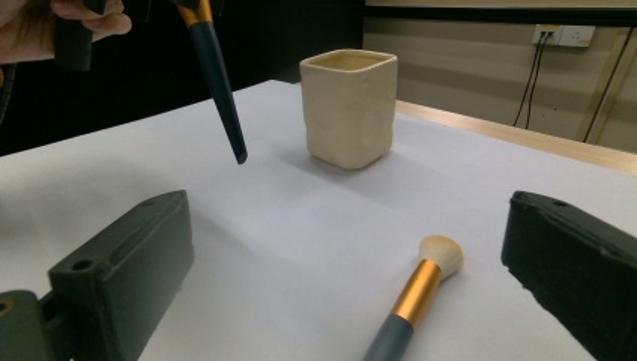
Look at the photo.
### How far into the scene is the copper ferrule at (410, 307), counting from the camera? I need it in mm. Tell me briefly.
The estimated depth of the copper ferrule at (410, 307) from the camera is 190 millimetres.

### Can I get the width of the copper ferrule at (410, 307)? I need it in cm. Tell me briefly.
A gripper closing on the copper ferrule at (410, 307) needs an opening of about 1.7 centimetres.

